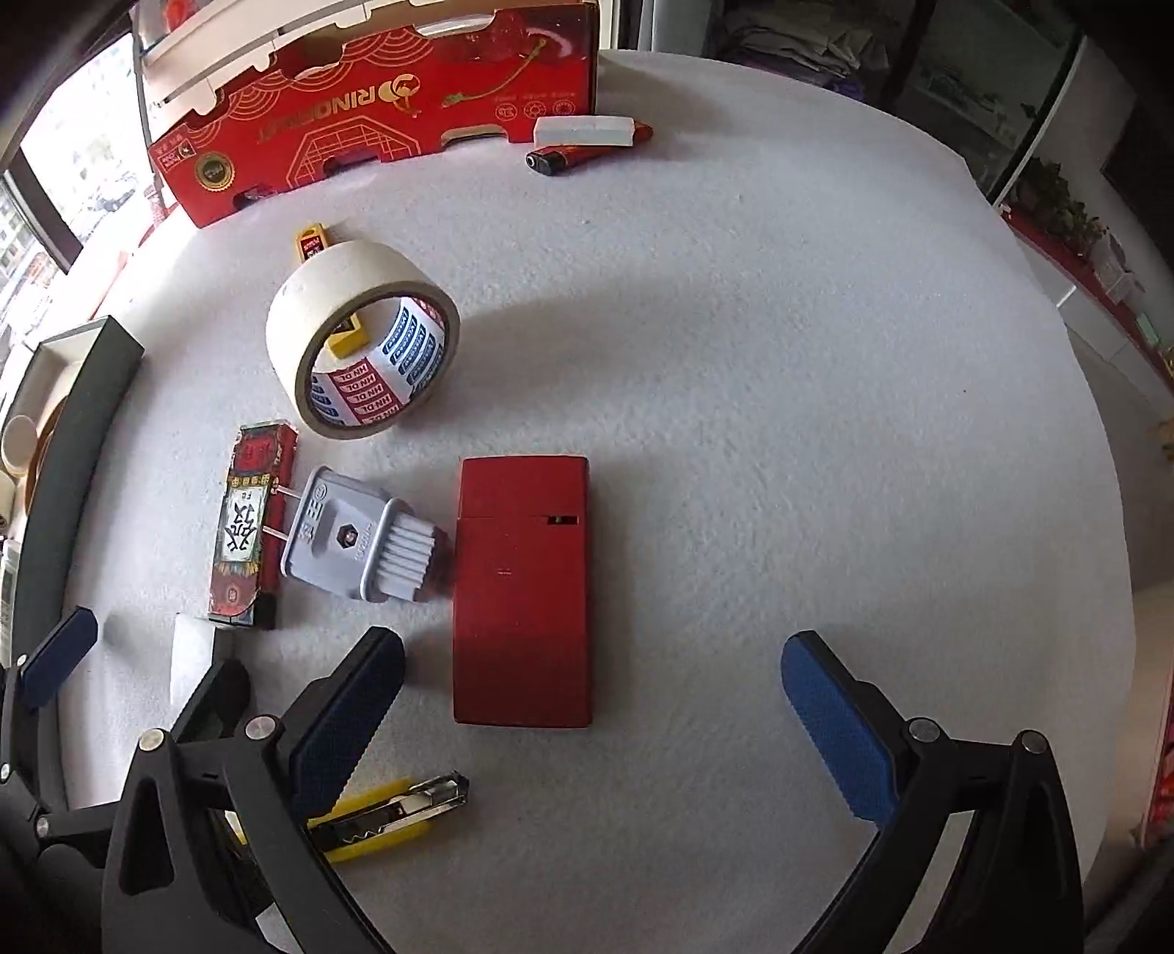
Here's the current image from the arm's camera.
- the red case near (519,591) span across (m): 0.03
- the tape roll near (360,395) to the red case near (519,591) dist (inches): 3
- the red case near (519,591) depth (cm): 10
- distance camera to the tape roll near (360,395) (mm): 126
